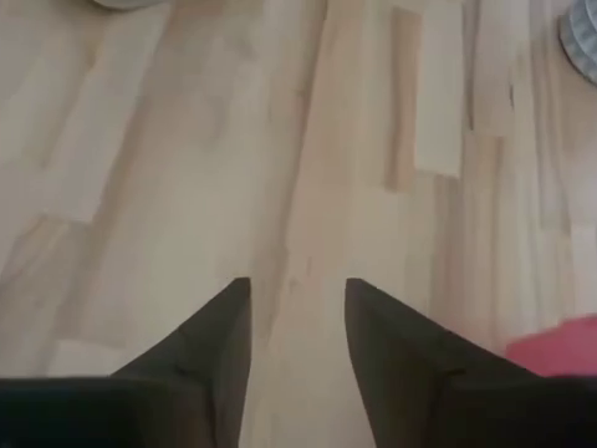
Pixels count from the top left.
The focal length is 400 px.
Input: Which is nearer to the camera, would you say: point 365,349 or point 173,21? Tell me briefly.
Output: Closer: point 365,349
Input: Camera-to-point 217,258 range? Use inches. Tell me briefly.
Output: Looks like 11.2 inches.
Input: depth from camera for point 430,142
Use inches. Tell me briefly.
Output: About 13.9 inches.
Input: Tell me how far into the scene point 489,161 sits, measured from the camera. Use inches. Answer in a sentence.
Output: It's 14.1 inches away.
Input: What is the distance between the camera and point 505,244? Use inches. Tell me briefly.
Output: Somewhere near 13.1 inches.
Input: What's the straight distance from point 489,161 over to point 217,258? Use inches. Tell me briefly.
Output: Roughly 9.7 inches in a straight line.
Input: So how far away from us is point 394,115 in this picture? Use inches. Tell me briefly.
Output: Roughly 14.1 inches from the viewpoint.
